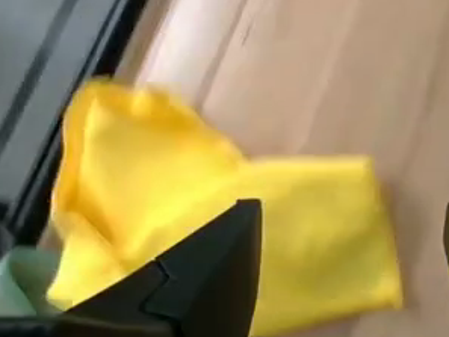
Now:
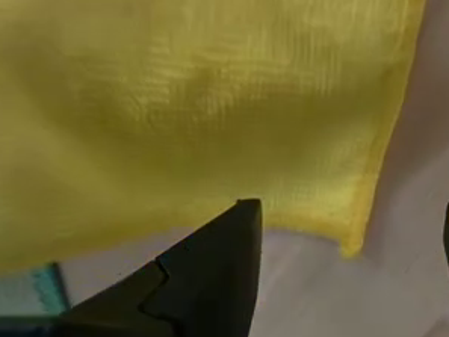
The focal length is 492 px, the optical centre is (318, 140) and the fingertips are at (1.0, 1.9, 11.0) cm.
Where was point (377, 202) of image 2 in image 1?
[403, 278]
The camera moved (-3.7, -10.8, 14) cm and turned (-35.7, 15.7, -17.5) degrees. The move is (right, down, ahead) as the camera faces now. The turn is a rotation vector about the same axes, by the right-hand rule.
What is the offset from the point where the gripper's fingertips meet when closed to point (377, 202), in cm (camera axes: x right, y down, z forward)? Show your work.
Same point in image 1: (403, 278)
Lens distortion: small
Without the rotation = (403, 278) rotated by (35.7, -15.7, 17.5) degrees = (268, -38)
Shift in y = -38 - 202 = -240 px
Pixels from centre = -38 - 140 = -178 px
Depth = (focal length · move down - pixels from centre · move ahead) / shift = (492 · (-10.8) - (-178) · 14) / (-240) = (-5313.6 - (-2492)) / (-240) = -2821.6 / (-240) = 11.8 cm
Right of the camera = (x - centre x) · depth / focal length = (377 - 318) · 11.8 / 492 = 1.4 cm
Down from the camera = (y - centre y) · depth / focal length = (202 - 140) · 11.8 / 492 = 1.5 cm
From the fingertips = (right, down, depth) - fingertips = (1.4, 1.5, 11.8) - (1.0, 1.9, 11.0) = (0.4, -0.4, 0.8) cm
Is that point where the fingertips would close? maybe
